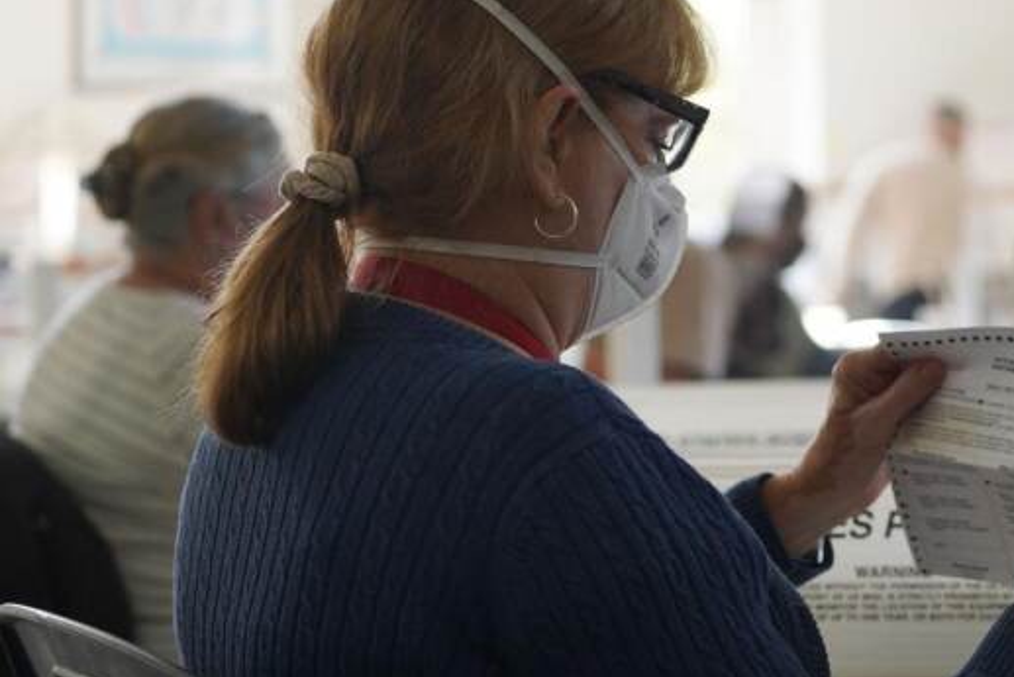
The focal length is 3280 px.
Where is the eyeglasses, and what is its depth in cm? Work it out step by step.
Position in the image: (667, 106)
Edges: (593, 71), (695, 144)
Size in pixels = sqrt((695 - 593)**2 + (144 - 71)**2) = 125 px
True size ~ 7.5 cm
Depth = focal length * true size / size in pixels = 3280 * 7.5 / 125 = 196.8 cm
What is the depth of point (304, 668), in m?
1.772
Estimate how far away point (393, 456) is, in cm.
175.7
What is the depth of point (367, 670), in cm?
174.5
